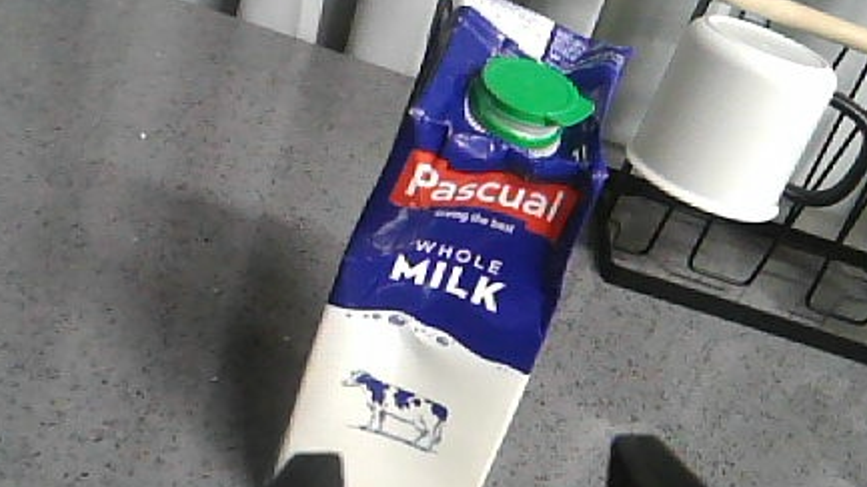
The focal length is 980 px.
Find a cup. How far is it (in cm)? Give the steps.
Location: (739, 101)
Opposite edges: (661, 83), (858, 181)
Size in pixels = √((858 − 661)² + (181 − 83)²) = 220 px
True size ≈ 12.6 cm
Distance from the camera = focal length × true size ÷ size in pixels = 980 × 12.6 ÷ 220 = 56.1 cm
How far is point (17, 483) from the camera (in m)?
0.353
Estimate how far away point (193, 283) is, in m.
0.471
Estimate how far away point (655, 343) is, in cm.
56.5
